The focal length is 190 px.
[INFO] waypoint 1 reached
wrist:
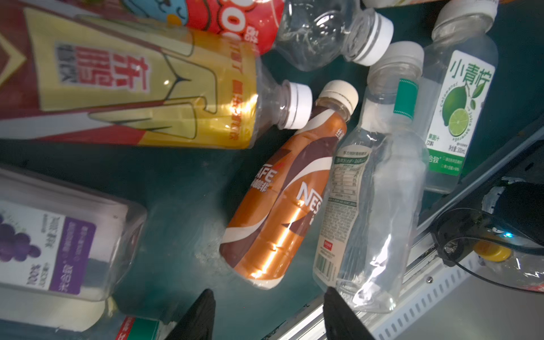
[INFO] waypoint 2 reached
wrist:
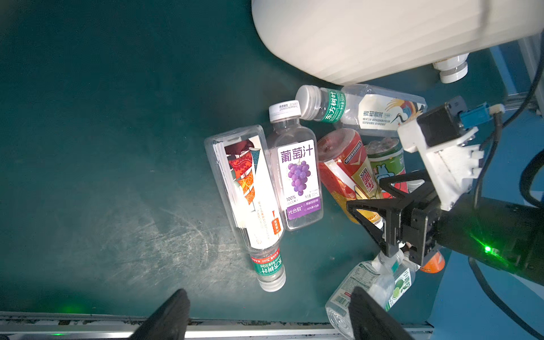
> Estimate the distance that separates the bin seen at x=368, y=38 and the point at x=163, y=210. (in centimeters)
26.8 centimeters or so.
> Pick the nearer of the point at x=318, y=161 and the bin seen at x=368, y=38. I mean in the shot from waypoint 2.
The closer one is the bin seen at x=368, y=38.
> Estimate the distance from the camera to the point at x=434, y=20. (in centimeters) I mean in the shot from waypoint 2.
Maybe 14.2 centimeters.
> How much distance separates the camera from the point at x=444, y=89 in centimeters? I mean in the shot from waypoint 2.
It's 43.2 centimeters away.
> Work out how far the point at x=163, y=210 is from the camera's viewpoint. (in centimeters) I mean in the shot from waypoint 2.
It's about 22.3 centimeters away.
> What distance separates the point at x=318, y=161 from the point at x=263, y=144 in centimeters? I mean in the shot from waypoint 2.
I get 10.1 centimeters.
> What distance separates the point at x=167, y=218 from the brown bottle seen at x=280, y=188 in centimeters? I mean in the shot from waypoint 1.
My estimate is 10.8 centimeters.
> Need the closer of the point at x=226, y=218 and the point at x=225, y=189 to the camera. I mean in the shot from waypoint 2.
It looks like the point at x=225, y=189 is nearer.
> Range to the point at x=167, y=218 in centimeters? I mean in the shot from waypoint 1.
Approximately 17.3 centimeters.
